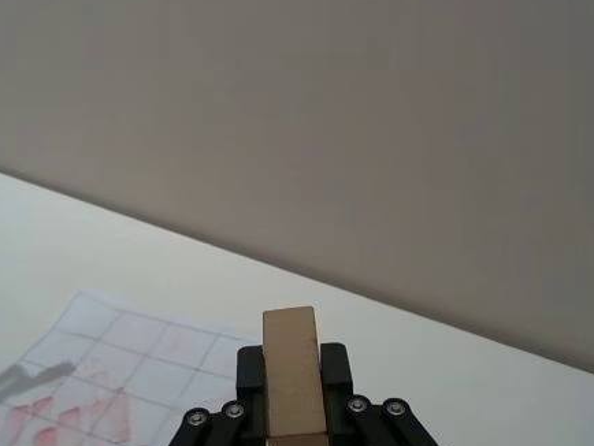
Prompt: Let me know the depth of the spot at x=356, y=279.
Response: Looks like 410 mm.

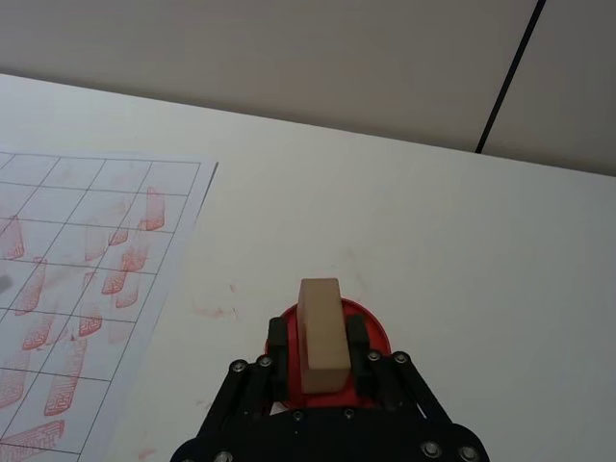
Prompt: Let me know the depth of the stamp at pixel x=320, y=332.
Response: Looks like 158 mm.

